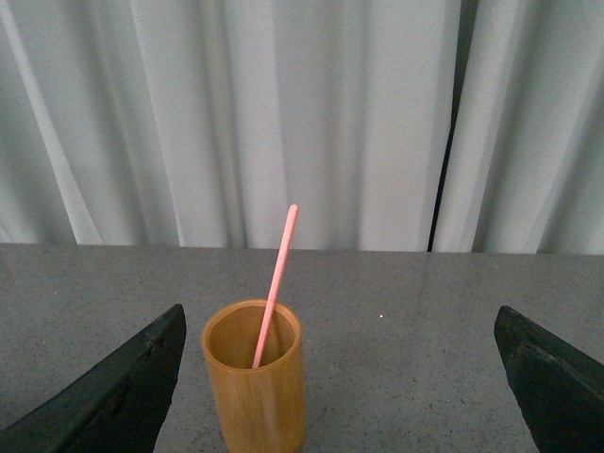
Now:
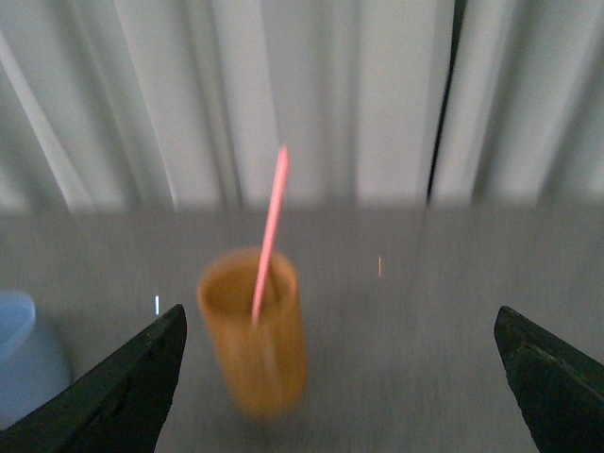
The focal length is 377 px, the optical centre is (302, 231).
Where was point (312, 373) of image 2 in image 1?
[311, 425]
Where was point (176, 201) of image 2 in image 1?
[182, 243]
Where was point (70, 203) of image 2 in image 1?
[79, 242]
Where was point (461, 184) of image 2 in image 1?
[461, 237]
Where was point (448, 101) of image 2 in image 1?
[449, 158]
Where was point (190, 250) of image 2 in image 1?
[194, 293]
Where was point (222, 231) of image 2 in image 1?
[226, 275]
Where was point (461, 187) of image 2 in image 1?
[462, 240]
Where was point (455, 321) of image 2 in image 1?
[456, 376]
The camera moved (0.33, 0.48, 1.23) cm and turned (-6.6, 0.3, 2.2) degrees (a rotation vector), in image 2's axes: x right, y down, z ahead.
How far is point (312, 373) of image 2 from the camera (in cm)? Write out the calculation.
Same point in image 1: (311, 425)
Lens distortion: small
Corrected for the turn = (311, 425) rotated by (6.6, -0.3, -2.2) degrees = (315, 372)
Parallax in x = 315 - 312 = 3 px, too small to triangulate
Estimated depth ≈ 37.7 cm
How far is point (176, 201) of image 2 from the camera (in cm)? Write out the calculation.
Same point in image 1: (182, 243)
Lens distortion: small
Corrected for the turn = (182, 243) rotated by (6.6, -0.3, -2.2) degrees = (179, 204)
Parallax in x = 179 - 176 = 3 px, too small to triangulate
Estimated depth ≈ 65.0 cm
